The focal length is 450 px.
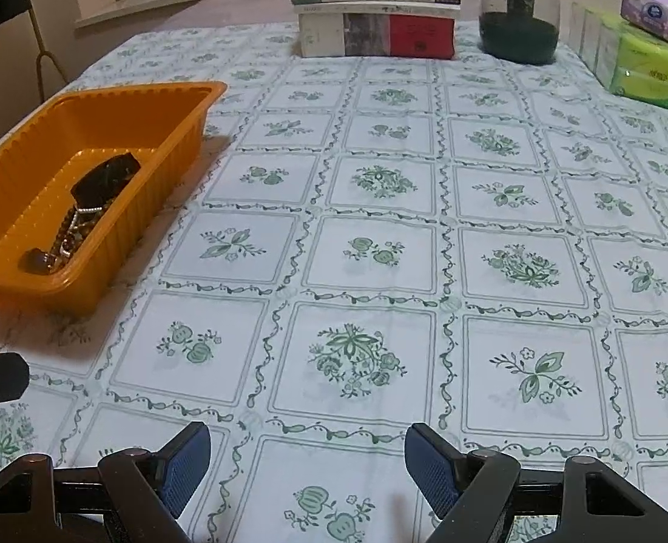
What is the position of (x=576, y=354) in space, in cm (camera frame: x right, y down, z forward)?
(14.2, 4.4, 23.4)

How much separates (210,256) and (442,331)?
165mm

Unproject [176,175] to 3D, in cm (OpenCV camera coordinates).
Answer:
(-13.4, -8.6, 37.1)

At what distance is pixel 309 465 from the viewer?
0.202 metres

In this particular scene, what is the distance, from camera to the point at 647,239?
0.299m

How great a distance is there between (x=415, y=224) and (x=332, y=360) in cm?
12.9

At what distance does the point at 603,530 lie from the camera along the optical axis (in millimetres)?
54

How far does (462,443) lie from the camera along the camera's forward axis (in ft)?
0.671

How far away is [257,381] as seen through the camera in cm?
23.7

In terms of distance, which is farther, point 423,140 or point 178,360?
point 423,140

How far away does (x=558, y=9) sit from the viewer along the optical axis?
539 millimetres

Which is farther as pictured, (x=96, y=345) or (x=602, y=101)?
(x=602, y=101)

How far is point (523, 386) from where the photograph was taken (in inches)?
8.78

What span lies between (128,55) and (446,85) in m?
0.578

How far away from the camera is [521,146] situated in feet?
1.311

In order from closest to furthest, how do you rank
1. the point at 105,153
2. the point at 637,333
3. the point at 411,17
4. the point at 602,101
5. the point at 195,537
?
the point at 195,537 → the point at 637,333 → the point at 105,153 → the point at 602,101 → the point at 411,17

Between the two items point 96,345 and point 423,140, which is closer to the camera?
point 96,345

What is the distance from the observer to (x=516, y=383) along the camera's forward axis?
225mm

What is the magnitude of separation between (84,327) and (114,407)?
73mm

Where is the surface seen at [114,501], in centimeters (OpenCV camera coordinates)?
(-3.8, 3.9, 6.5)

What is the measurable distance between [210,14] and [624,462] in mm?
1066

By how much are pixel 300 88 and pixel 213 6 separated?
0.670 meters

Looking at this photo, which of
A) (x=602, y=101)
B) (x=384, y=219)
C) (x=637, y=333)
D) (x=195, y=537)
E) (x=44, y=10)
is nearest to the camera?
(x=195, y=537)
